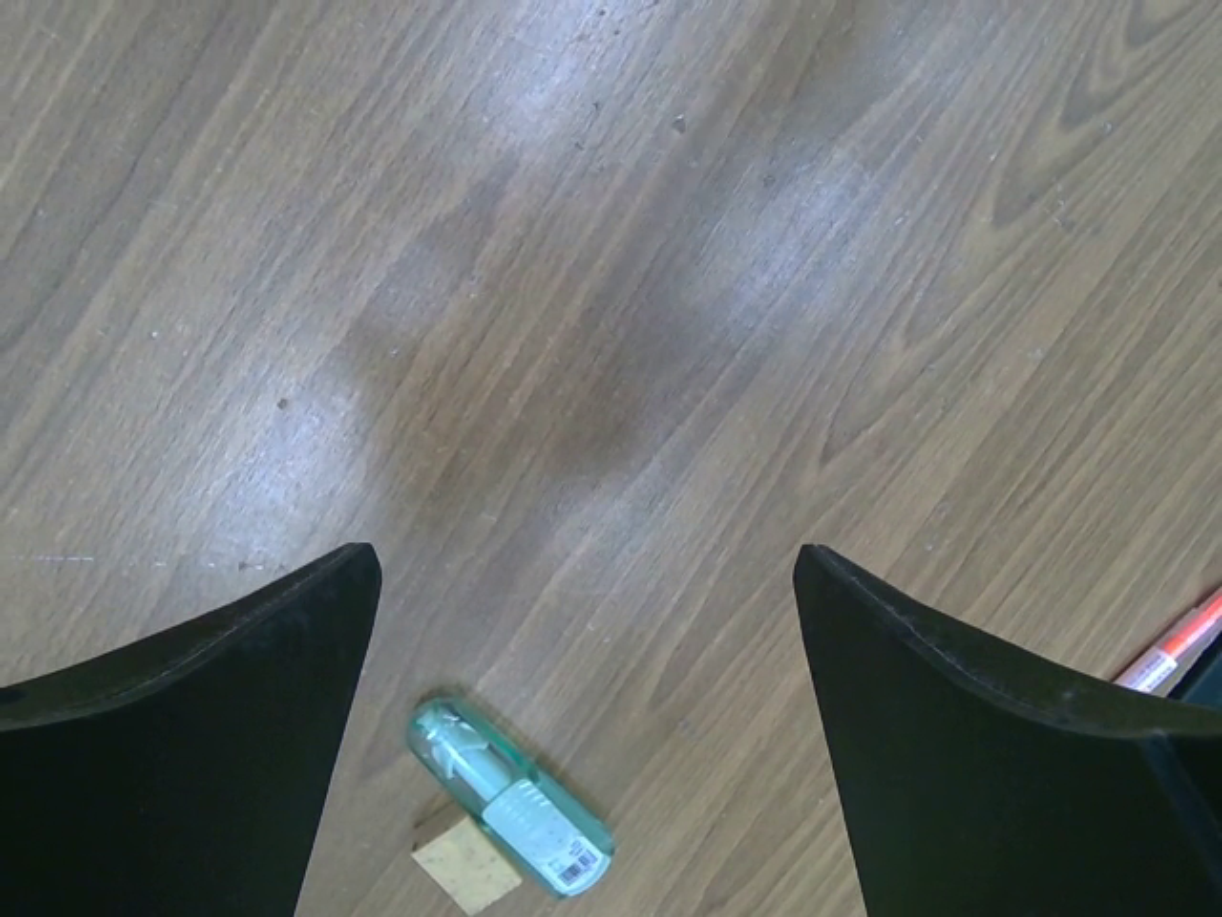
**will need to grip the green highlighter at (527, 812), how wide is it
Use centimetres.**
About 2.5cm

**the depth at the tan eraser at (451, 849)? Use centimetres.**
About 23.6cm

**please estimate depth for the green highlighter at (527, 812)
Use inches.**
About 9.3in

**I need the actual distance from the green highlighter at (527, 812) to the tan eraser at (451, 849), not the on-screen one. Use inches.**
About 1.1in

